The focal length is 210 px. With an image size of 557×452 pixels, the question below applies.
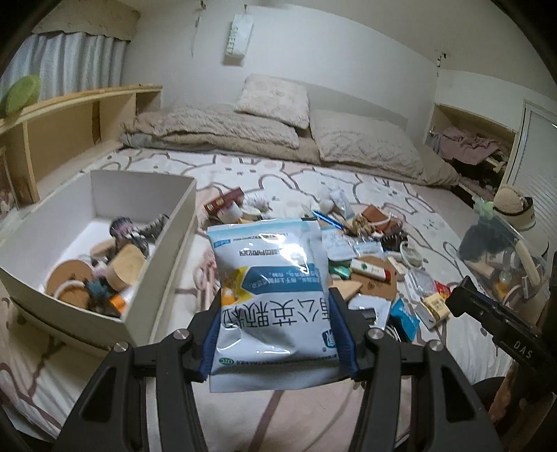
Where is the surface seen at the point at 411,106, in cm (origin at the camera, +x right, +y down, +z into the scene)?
(101.2, -98.9, 113.5)

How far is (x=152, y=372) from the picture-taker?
61 mm

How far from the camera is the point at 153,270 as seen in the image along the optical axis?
7.43 inches

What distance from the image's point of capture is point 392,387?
4.7cm

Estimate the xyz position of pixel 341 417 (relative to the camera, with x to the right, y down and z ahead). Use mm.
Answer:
(75, 204, 173)

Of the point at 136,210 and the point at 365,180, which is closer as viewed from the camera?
the point at 136,210

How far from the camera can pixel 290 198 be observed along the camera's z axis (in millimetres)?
588

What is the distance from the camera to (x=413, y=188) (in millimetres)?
911

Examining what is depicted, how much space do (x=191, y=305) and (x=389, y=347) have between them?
10.75 inches

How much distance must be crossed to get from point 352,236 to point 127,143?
3.313ft

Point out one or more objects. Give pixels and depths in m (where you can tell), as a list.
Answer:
- folded blanket (216,130): 0.818 m
- white wall (331,45)
- wooden shelf (73,118)
- bed (400,195): 0.812 m

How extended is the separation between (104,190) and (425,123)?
6.450ft

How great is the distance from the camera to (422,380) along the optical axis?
5.2 cm

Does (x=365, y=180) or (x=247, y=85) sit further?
(x=247, y=85)

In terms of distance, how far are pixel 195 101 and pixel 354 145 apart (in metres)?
0.98

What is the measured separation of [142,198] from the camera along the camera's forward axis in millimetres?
366

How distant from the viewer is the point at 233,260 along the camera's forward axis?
10.6 centimetres

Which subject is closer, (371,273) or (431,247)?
(371,273)
